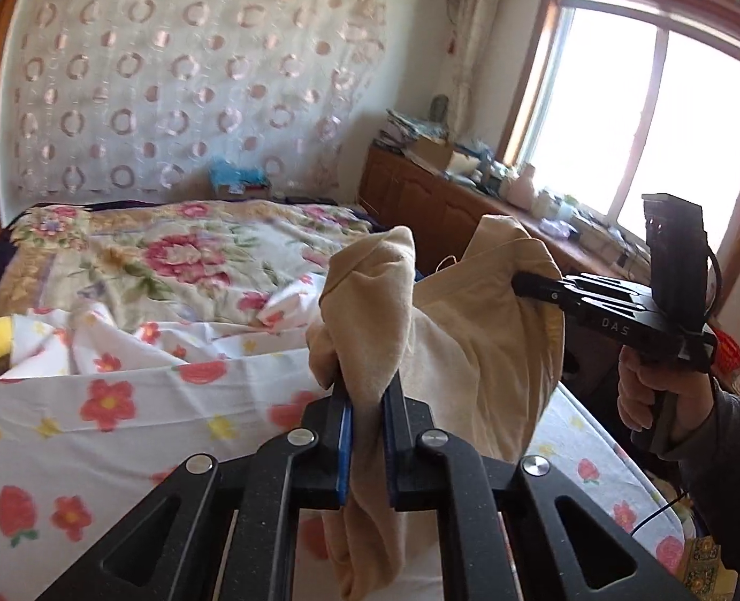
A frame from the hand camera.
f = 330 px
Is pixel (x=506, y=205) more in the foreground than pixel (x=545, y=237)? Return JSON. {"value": false}
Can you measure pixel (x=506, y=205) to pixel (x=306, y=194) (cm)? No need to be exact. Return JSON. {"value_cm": 120}
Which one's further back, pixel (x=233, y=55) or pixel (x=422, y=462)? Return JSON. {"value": "pixel (x=233, y=55)"}
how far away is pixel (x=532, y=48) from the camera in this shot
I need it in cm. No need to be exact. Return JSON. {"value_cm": 131}
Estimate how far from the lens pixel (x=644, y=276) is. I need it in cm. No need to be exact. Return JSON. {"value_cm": 107}
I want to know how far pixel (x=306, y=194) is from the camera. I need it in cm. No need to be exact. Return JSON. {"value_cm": 198}
